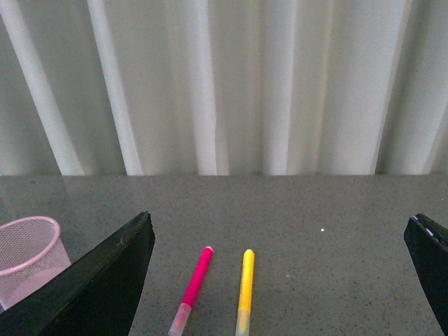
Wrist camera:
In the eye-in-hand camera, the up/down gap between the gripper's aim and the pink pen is 11.0 in down.
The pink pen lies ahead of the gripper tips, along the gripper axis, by 5.7 in.
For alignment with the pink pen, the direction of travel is left.
